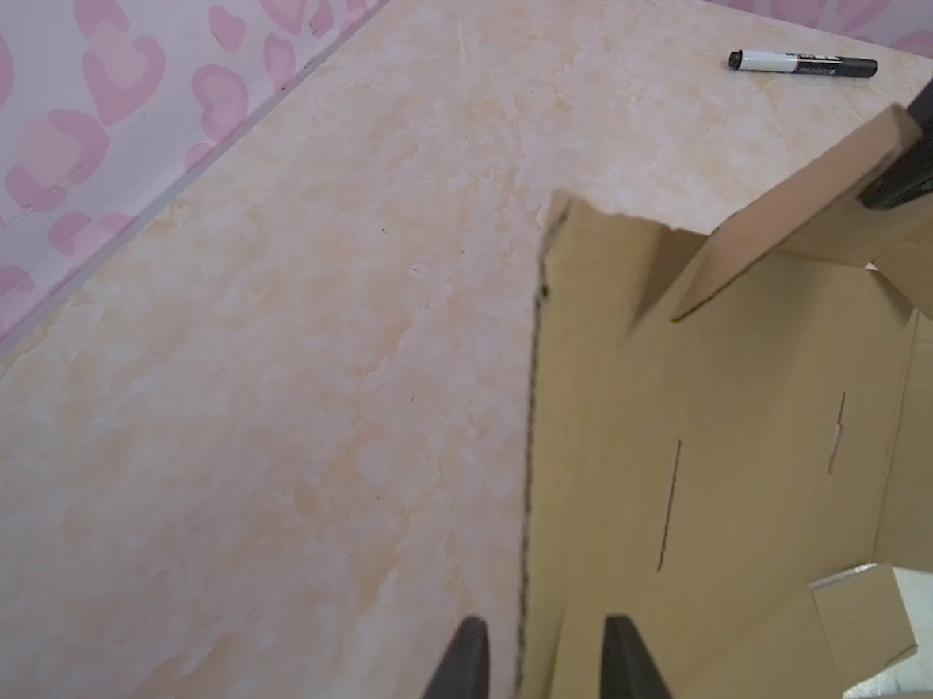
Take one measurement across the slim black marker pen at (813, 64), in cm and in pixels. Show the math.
Actual span ≈ 14.9 cm
Opposite edges: (728, 59), (876, 68)
Span in the image = sqrt((876 - 728)^2 + (68 - 59)^2) = 148 px
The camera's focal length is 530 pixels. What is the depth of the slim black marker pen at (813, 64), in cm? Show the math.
Depth = focal length * actual span / span in the image = 530 * 14.9 / 148 = 53.4 cm
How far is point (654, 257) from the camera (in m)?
0.120
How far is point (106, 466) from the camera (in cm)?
31.6
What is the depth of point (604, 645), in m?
0.091
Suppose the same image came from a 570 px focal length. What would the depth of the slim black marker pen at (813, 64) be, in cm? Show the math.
Depth = focal length * actual span / span in the image = 570 * 14.9 / 148 = 57.4 cm
